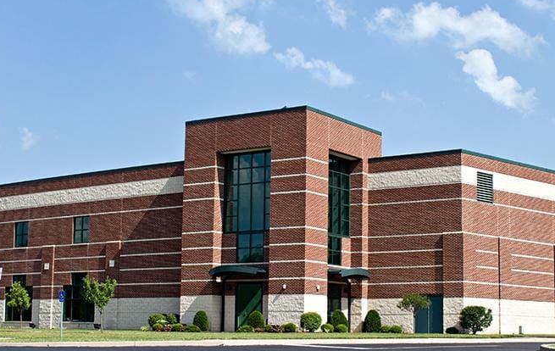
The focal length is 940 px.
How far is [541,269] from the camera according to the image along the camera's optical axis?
58.3 meters

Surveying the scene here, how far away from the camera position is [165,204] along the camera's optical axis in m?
58.7

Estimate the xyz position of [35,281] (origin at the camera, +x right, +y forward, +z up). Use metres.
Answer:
(-16.94, 65.45, -7.37)

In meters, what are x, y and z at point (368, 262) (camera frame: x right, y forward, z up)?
(5.42, 56.12, -5.20)

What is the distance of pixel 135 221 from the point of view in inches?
2370

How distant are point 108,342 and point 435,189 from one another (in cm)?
2616

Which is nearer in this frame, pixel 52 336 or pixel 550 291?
pixel 52 336

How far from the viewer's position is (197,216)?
55.2 metres

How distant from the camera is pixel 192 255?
55.0 metres

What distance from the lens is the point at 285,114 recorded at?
2088 inches

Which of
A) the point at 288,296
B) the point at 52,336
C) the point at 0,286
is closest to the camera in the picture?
the point at 52,336

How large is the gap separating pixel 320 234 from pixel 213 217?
6.53 m

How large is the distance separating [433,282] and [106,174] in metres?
23.0

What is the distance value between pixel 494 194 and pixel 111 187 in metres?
24.6

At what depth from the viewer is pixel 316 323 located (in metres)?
50.1

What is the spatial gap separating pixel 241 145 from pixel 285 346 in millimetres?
21159

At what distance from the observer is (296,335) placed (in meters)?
44.2

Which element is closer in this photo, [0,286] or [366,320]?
[366,320]

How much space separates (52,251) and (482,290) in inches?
1154

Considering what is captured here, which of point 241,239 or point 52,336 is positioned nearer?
point 52,336

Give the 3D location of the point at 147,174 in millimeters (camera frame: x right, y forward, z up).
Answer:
(-8355, 60031, 81)

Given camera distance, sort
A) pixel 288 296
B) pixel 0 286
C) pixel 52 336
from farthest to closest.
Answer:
pixel 0 286
pixel 288 296
pixel 52 336

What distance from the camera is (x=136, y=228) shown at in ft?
197
